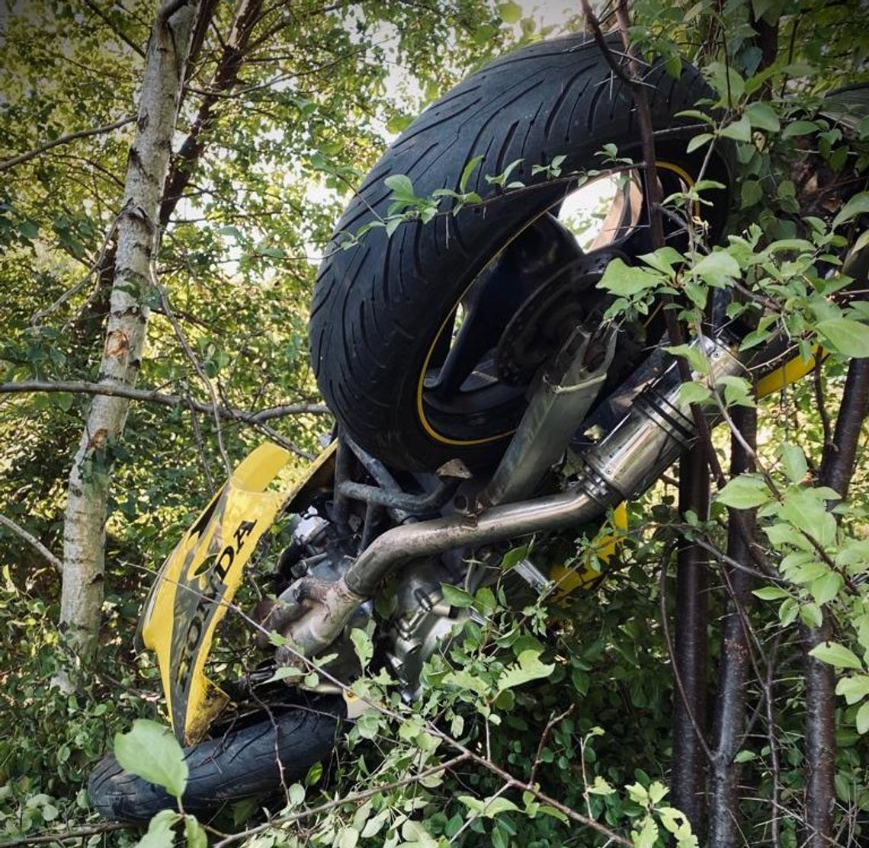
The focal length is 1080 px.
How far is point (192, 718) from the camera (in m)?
1.75
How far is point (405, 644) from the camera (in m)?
1.76
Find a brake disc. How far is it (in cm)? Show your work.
Pixel: (551, 317)
Endpoints: (498, 378), (610, 249)
Apparent span = sqrt((610 - 498)^2 + (378 - 249)^2) = 171 px
Physical span ≈ 25.2 cm
Distance from the camera = focal length * physical span / apparent span = 1080 * 25.2 / 171 = 159.2 cm
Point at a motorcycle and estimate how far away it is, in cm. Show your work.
Pixel: (447, 412)
Endpoints: (143, 819), (684, 65)
Apparent span = sqrt((684 - 143)^2 + (819 - 65)^2) = 928 px
Physical span ≈ 138.2 cm
Distance from the camera = focal length * physical span / apparent span = 1080 * 138.2 / 928 = 160.8 cm
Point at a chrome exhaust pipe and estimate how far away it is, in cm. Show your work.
Pixel: (582, 504)
Endpoints: (290, 632), (741, 369)
Apparent span = sqrt((741 - 290)^2 + (632 - 369)^2) = 522 px
Physical span ≈ 75.6 cm
Distance from the camera = focal length * physical span / apparent span = 1080 * 75.6 / 522 = 156.4 cm
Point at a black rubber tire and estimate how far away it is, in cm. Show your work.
Pixel: (453, 250)
Endpoints: (328, 403), (616, 45)
Apparent span = sqrt((616 - 328)^2 + (403 - 45)^2) = 459 px
Physical span ≈ 59.1 cm
Distance from the camera = focal length * physical span / apparent span = 1080 * 59.1 / 459 = 139.1 cm
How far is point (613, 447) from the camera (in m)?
1.54
